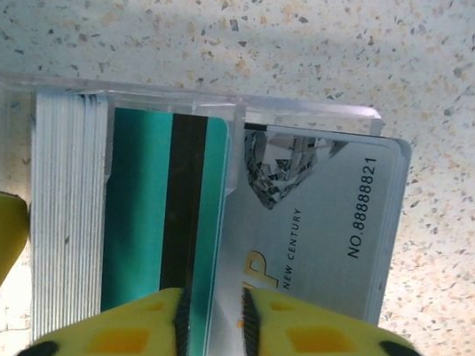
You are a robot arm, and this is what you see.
The up/down offset of the box at (148,92) from the tool axis, in the gripper's frame, is 4.1cm up.
To be in line with the box at (148,92), the fingertips should slide 2.6cm left.
The teal card at (148,217) is positioned to the gripper's left.
The up/down offset of the teal card at (148,217) from the tool axis, in the gripper's frame, is 2.1cm up.
